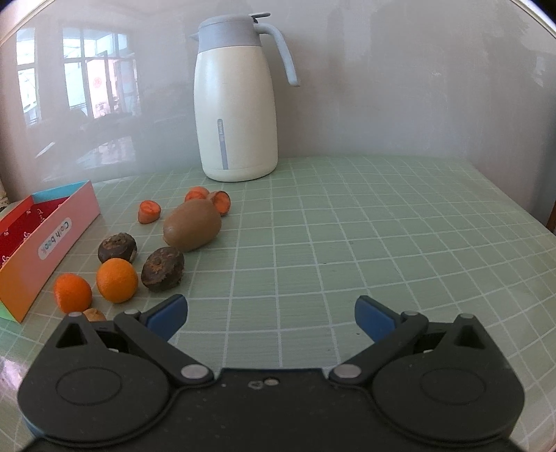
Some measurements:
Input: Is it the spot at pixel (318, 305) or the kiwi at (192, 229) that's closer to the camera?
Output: The spot at pixel (318, 305).
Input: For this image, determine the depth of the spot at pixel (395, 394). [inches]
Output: 1.8in.
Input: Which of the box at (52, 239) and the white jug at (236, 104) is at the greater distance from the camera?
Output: The white jug.
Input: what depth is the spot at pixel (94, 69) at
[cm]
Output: 36.3cm.
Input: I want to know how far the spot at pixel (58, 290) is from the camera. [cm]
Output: 16.2cm.
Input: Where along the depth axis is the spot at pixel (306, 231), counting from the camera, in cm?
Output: 27.0cm.
